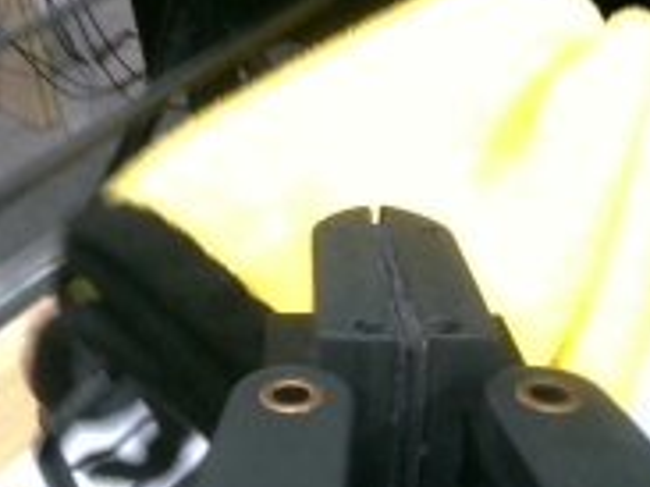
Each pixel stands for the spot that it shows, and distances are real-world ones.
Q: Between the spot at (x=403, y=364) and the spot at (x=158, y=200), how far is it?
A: 6.1 centimetres.
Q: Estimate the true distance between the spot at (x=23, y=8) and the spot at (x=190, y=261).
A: 156.5 centimetres.
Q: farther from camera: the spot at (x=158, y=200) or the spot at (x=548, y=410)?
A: The spot at (x=158, y=200).
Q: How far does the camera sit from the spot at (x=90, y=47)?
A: 172.9 centimetres.
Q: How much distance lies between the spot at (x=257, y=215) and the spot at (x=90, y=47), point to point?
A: 175.4 centimetres.
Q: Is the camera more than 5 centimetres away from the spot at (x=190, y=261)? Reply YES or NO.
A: YES.
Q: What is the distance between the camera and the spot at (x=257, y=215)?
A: 11.4 centimetres.
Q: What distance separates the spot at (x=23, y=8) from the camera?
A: 149.1 centimetres.
